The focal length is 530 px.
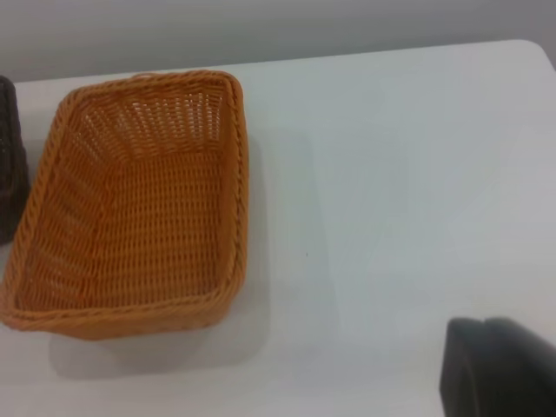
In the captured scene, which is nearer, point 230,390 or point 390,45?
point 230,390

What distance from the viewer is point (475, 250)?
0.446 m

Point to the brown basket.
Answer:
[140, 208]

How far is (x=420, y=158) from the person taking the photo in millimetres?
516

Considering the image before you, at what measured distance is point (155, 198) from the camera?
0.514 metres

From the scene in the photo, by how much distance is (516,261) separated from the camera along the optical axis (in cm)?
43.6

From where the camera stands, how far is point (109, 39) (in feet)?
2.241

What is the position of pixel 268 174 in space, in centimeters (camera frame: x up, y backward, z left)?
(3.9, -52.1, 0.4)

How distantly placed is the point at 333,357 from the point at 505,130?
296mm

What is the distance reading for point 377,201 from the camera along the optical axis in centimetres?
48.7

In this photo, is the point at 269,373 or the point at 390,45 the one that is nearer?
the point at 269,373

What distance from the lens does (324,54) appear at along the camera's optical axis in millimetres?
702

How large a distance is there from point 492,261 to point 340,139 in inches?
7.52

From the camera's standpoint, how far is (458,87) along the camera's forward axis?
1.893ft

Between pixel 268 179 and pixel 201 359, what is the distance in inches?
7.43

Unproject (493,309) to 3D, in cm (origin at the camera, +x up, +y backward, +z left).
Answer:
(-7.5, -41.1, -16.9)

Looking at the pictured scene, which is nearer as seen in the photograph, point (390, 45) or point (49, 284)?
point (49, 284)

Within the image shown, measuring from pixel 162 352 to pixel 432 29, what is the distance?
20.38 inches
